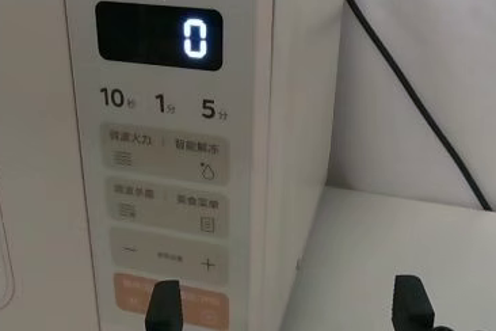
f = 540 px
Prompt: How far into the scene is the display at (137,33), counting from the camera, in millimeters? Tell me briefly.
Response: The depth of the display at (137,33) is 208 millimeters.

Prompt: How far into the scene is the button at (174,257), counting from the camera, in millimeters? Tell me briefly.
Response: The depth of the button at (174,257) is 244 millimeters.

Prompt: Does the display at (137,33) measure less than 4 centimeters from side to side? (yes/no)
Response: Yes

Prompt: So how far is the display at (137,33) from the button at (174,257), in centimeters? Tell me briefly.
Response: The Euclidean distance from the display at (137,33) to the button at (174,257) measures 10.3 centimeters.

